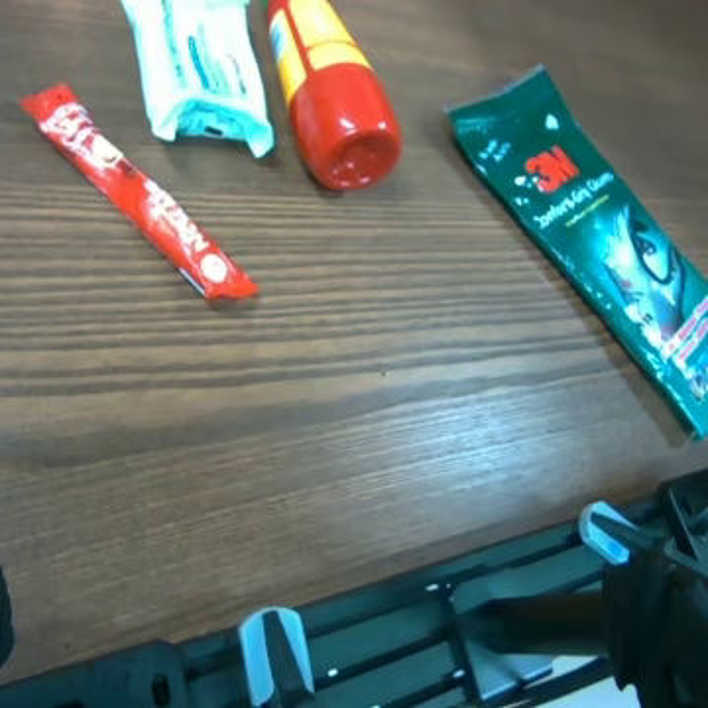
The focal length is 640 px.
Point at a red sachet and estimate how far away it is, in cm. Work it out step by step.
Location: (142, 199)
Endpoints: (39, 93), (235, 298)
Apparent size = √((235 - 39)² + (298 - 93)²) = 284 px
Actual size ≈ 14.9 cm
Depth = focal length · actual size / apparent size = 640 · 14.9 / 284 = 33.6 cm
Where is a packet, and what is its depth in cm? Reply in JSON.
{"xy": [531, 154], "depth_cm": 47.6}
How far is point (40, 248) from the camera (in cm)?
31.4
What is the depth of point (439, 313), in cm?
39.9
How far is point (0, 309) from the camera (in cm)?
29.5
